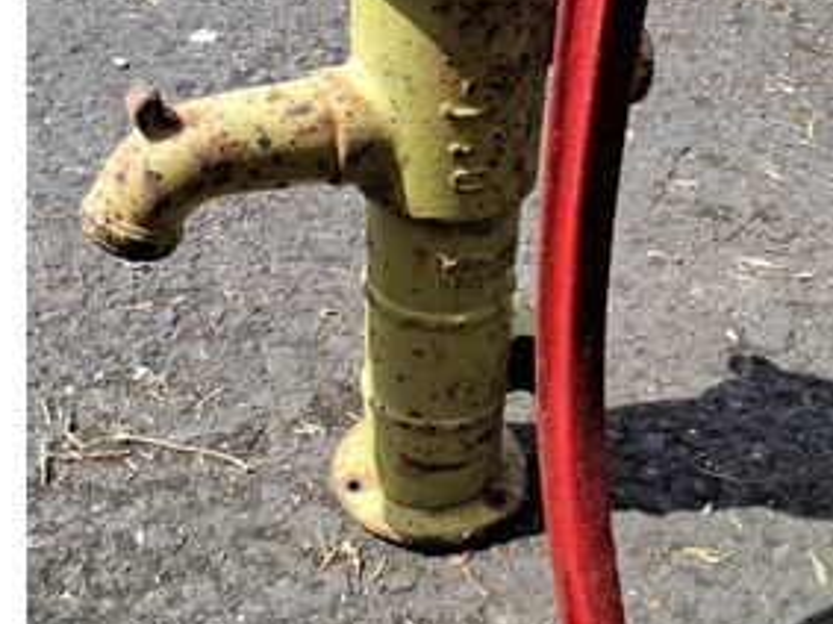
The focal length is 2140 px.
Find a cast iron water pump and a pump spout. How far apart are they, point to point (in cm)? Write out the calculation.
Cast iron water pump: at (469, 128), depth ≈ 130.6 cm
Pump spout: at (216, 157), depth ≈ 127.6 cm
Difference across the image ≈ 15.2 cm
Depth difference = 130.6 − 127.6 = 3.0 cm
Total distance = √(difference across the image² + depth difference²) = √(15.2² + 3.0²) = 15.5 cm
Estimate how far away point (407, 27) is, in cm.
127.5
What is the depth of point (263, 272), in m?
1.810
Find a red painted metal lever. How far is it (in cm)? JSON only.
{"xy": [581, 136], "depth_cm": 116.5}
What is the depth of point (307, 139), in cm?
129.2
